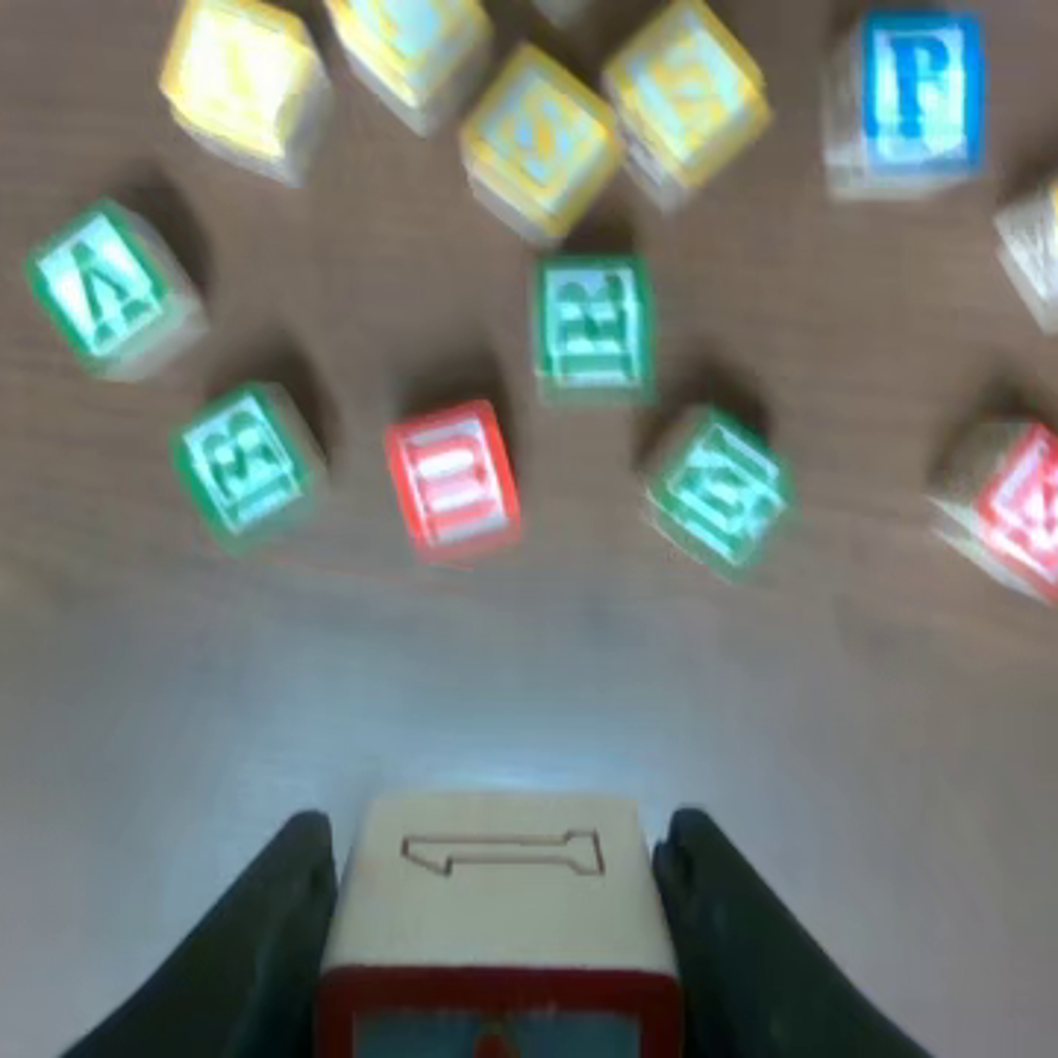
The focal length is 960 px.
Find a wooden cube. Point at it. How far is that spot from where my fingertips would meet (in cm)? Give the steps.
Where the fingertips would meet: pixel (471, 868), depth: about 9.5 cm
Wooden cube: pixel (900, 107), depth: about 24.2 cm
Forward = object depth - fingertip depth = 24.2 - 9.5 = 14.7 cm
Right of the fingertips: about 10.8 cm
Down from the fingertips: about -14.2 cm
Straight-line distance = sqrt(forward^2 + right^2 + down^2) = sqrt(14.7^2 + 10.8^2 + (-14.2)^2) = 23.1 cm
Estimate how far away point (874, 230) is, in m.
0.28
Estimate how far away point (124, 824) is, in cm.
30.1
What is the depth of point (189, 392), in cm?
28.3
